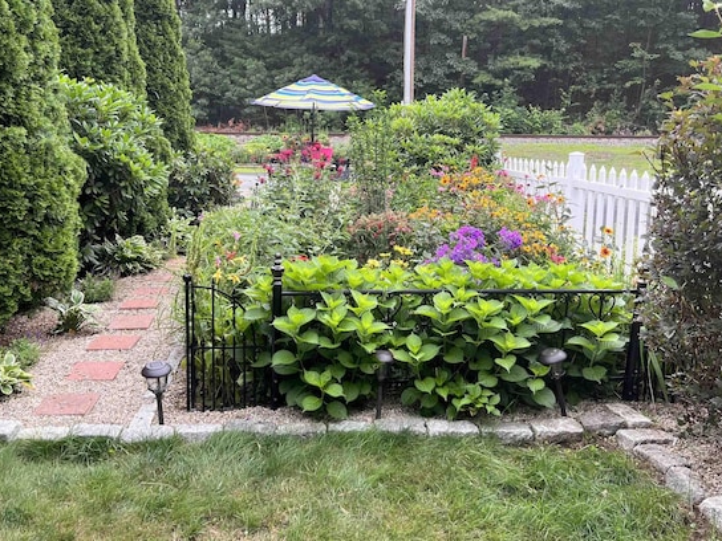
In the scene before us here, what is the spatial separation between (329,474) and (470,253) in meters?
1.77

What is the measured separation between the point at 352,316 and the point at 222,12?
29.4m

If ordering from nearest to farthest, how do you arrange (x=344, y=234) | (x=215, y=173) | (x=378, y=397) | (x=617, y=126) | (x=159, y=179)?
(x=378, y=397), (x=344, y=234), (x=159, y=179), (x=215, y=173), (x=617, y=126)

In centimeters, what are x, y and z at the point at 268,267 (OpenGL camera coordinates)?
(-54, 2, -378)

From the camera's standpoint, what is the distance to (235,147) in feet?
58.3

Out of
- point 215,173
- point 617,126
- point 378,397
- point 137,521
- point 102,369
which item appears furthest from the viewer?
point 617,126

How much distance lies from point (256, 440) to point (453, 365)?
3.22 ft

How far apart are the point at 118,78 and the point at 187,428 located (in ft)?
15.3

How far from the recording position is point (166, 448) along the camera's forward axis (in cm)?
265

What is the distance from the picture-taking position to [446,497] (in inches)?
92.9

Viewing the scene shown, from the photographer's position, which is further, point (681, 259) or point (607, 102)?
point (607, 102)

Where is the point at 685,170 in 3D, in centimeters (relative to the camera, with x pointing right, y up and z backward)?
(116, 36, -231)

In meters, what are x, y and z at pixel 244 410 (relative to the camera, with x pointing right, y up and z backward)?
(-0.55, -0.66, -3.04)

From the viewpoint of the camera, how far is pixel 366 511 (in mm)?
2281

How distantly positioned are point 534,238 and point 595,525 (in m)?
2.50

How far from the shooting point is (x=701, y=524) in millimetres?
2237

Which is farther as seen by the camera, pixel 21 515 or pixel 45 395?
pixel 45 395

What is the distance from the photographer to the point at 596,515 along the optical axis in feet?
7.36

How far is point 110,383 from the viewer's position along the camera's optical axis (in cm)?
340

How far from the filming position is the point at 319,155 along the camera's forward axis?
6.19 meters

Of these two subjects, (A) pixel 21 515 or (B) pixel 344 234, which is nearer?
(A) pixel 21 515

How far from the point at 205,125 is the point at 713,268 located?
28.2m

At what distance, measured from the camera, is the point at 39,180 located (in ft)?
11.9
